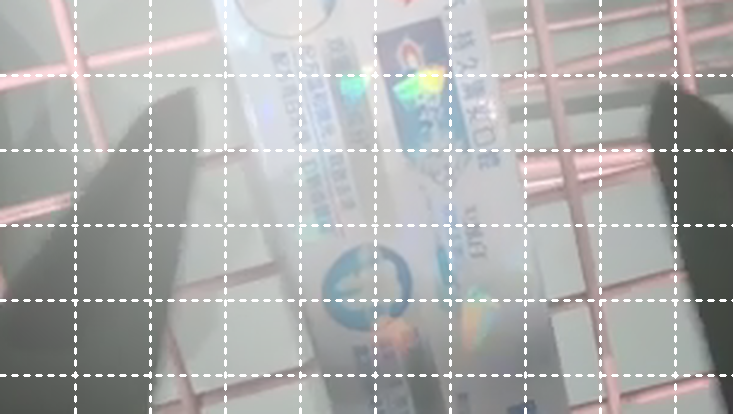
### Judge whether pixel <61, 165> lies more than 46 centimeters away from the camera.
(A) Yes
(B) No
A

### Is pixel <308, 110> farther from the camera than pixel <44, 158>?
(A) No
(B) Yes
A

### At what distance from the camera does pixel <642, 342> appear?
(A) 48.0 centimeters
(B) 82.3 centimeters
B

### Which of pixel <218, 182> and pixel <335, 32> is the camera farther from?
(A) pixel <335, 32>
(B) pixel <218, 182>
B

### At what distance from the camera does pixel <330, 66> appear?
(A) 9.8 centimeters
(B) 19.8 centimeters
A

